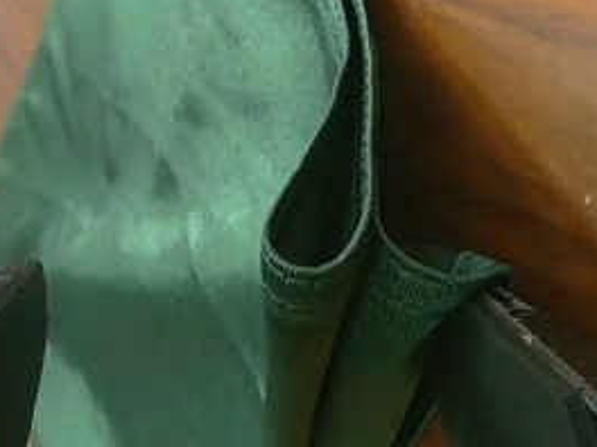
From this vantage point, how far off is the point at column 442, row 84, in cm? 15.4 cm
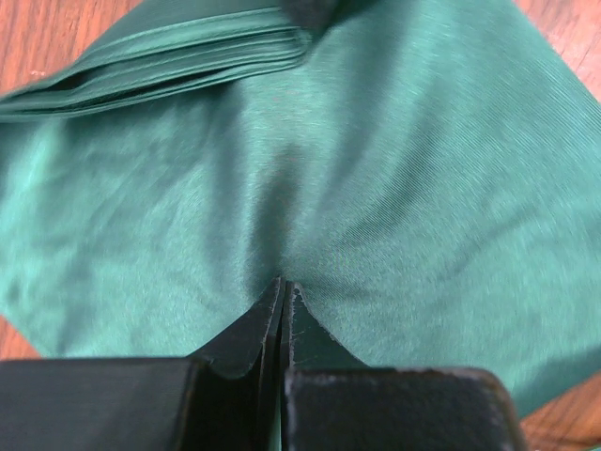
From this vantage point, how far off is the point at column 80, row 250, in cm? 16.7 cm
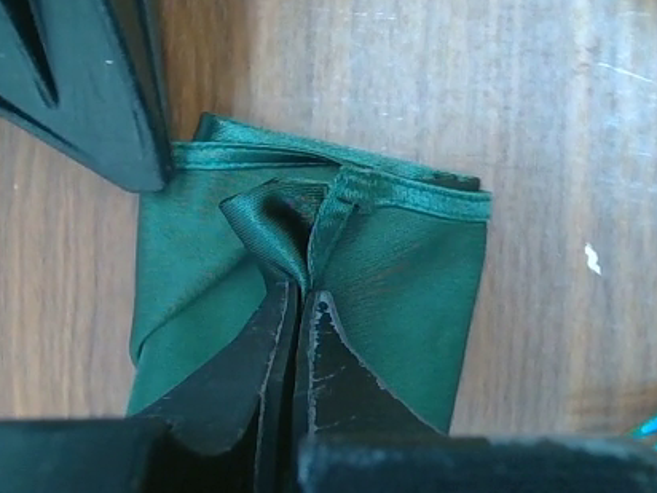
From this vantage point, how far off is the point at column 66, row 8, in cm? 13.4 cm
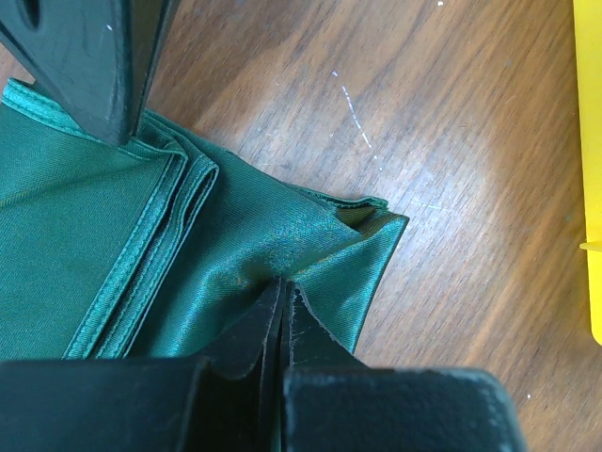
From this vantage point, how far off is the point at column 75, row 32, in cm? 8.1 cm
